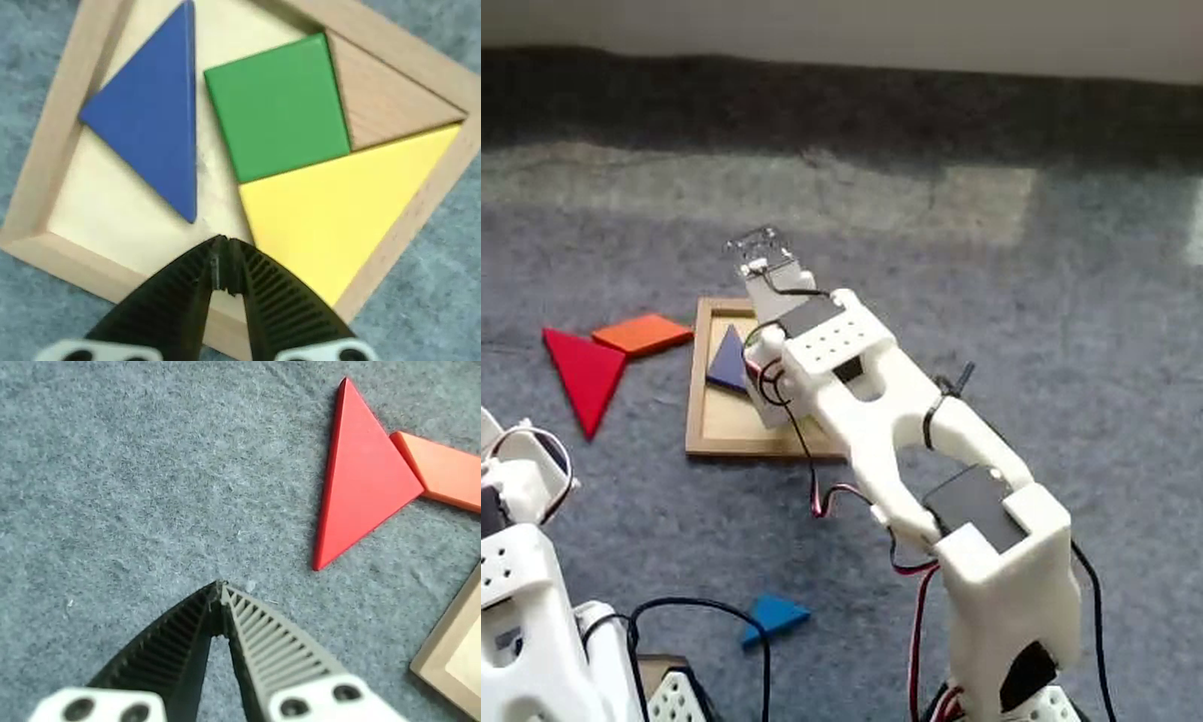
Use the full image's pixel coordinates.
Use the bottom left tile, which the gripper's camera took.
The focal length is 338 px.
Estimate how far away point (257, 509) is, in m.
0.166
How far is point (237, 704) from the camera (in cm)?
15.9
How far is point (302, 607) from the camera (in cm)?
16.5
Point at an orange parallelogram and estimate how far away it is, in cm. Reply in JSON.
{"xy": [446, 470], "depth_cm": 16.8}
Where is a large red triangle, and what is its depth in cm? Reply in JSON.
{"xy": [361, 480], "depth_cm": 16.3}
